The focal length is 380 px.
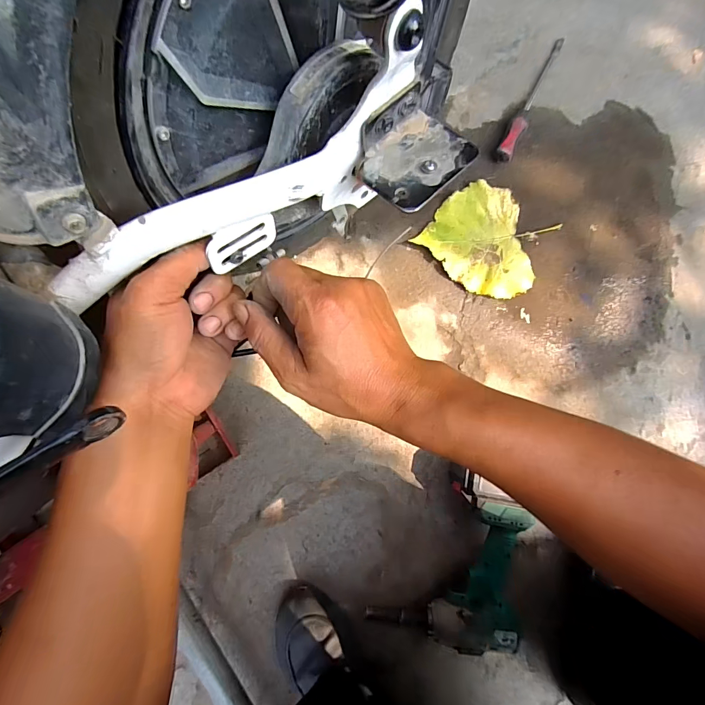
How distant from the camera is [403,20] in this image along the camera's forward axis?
18.3cm

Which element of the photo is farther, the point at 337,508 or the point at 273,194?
the point at 337,508

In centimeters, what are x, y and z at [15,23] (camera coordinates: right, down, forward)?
(-11.6, -11.4, 13.1)

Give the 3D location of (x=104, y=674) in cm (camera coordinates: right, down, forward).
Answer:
(-12.8, 16.7, 19.5)

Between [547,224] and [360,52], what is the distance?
1.679 ft

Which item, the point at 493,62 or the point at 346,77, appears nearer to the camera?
the point at 346,77

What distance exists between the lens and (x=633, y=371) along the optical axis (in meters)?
0.61

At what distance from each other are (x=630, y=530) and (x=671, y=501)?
24mm

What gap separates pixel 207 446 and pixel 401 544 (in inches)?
12.28

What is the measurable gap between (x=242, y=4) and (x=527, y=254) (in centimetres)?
54.9

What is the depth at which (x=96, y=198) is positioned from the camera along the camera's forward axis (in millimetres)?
223

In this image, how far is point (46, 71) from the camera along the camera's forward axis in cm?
14.5

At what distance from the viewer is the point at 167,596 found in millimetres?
229

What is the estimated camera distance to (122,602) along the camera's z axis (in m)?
0.20

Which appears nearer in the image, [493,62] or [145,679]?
[145,679]

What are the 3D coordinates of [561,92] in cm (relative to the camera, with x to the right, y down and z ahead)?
(37.0, -46.1, 66.9)

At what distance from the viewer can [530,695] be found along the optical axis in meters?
0.52

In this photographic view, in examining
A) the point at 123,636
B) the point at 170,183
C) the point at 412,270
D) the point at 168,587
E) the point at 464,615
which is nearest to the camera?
the point at 123,636

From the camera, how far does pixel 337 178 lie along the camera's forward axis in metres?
0.26

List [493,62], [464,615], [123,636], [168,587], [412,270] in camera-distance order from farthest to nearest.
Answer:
[493,62] → [412,270] → [464,615] → [168,587] → [123,636]

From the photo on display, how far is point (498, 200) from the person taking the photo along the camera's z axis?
2.056 feet

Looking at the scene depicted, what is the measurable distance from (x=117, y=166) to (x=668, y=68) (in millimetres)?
962

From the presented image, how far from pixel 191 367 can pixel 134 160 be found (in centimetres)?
12.9
